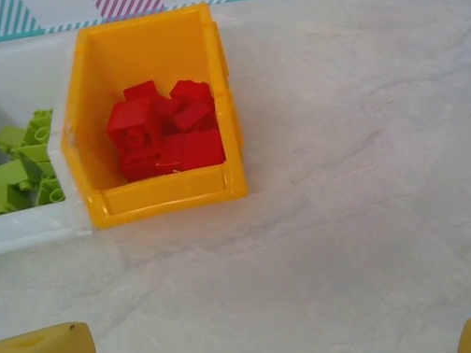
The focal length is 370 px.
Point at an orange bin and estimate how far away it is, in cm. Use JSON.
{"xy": [171, 47], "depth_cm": 33.7}
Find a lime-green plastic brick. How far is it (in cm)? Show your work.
Position in the image: (19, 173)
Edges: (12, 161), (12, 185)
Apparent size = 185 − 161 = 24 px
Actual size ≈ 2.1 cm
Distance = focal length × actual size ÷ apparent size = 370 × 2.1 ÷ 24 = 32.4 cm
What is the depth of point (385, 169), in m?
0.31
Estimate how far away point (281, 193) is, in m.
0.31
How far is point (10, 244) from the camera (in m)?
0.28
